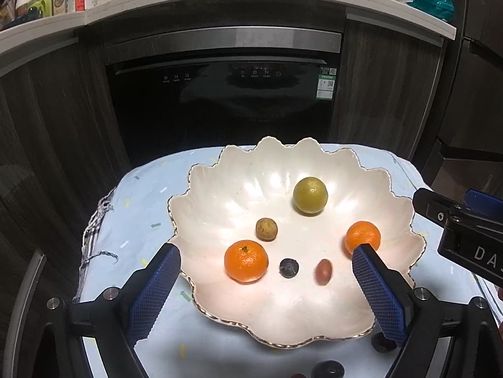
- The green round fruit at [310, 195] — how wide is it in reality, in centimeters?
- 4.7 centimeters
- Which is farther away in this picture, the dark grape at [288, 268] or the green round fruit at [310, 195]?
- The green round fruit
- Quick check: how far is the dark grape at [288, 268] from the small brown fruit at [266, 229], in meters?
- 0.053 meters
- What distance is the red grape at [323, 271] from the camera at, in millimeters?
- 227 millimeters
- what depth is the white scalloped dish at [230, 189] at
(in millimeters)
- 312 millimeters
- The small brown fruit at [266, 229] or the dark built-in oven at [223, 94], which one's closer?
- The small brown fruit
